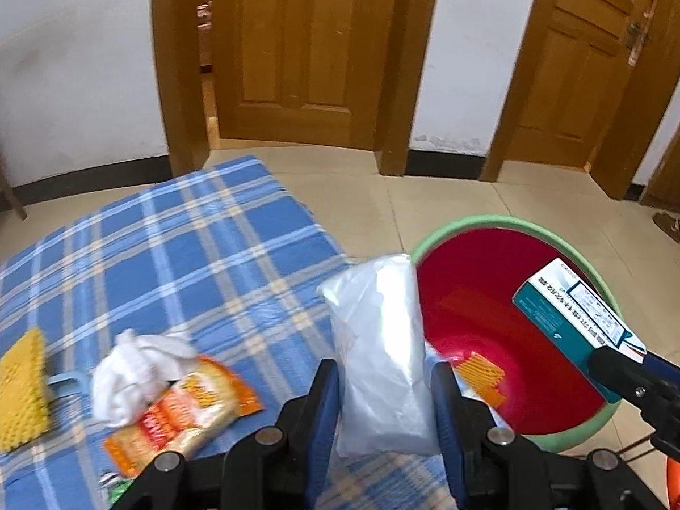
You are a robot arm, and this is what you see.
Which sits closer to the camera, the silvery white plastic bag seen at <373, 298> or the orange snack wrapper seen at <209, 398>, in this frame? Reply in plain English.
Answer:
Measured from the camera, the closer of the silvery white plastic bag seen at <373, 298> and the orange snack wrapper seen at <209, 398> is the silvery white plastic bag.
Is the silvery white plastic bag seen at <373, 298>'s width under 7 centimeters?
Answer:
Yes
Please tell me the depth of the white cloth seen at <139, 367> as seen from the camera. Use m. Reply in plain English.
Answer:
The camera is separated from the white cloth seen at <139, 367> by 0.156 meters.
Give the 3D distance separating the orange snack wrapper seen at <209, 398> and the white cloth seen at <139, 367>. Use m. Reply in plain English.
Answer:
As the crow flies, the orange snack wrapper seen at <209, 398> to the white cloth seen at <139, 367> is 0.045 meters.
